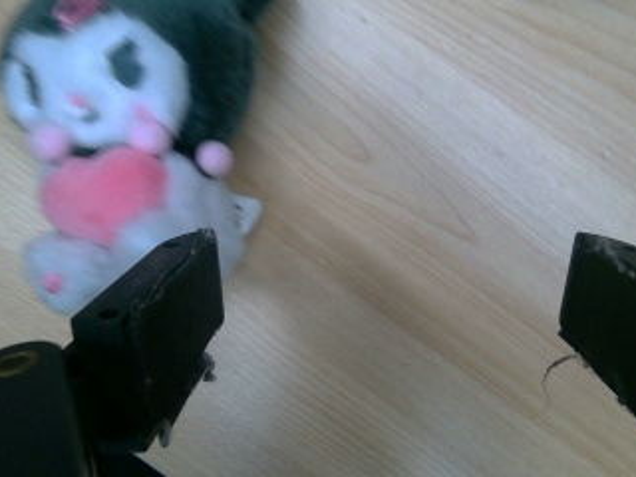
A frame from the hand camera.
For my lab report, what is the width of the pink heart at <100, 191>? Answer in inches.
approx. 1.1 in
